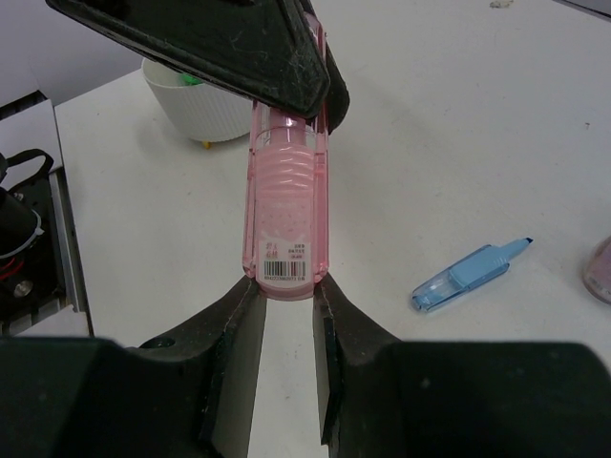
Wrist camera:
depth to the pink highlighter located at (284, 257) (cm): 11.9
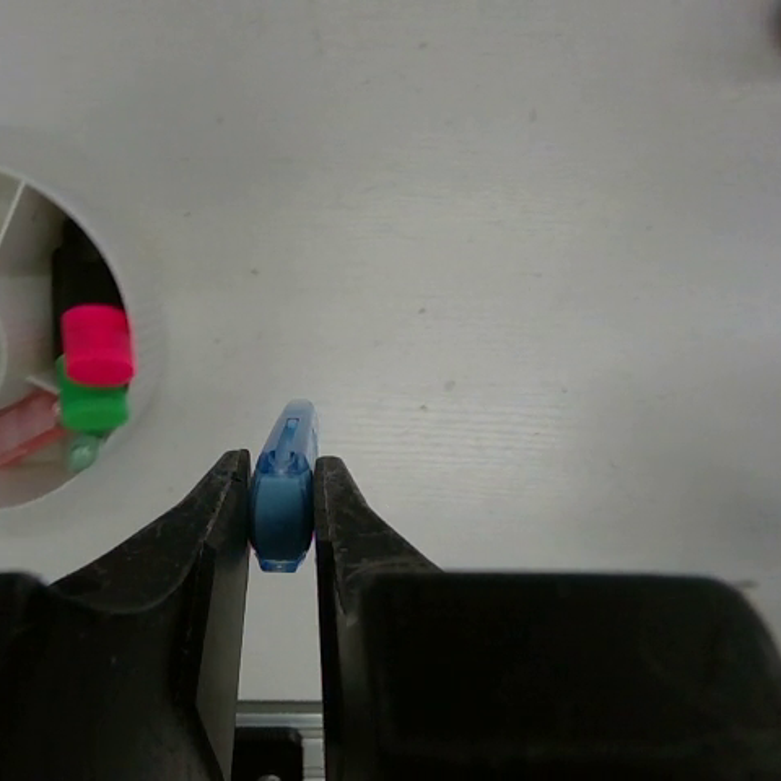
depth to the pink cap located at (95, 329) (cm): 25.5
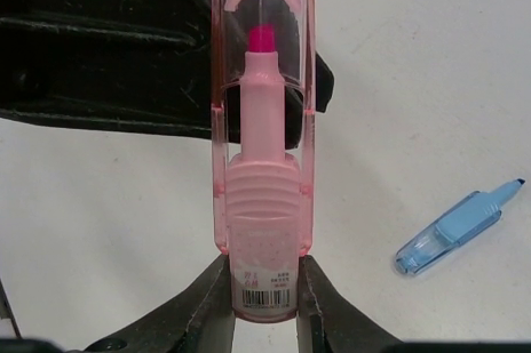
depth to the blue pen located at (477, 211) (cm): 32.0
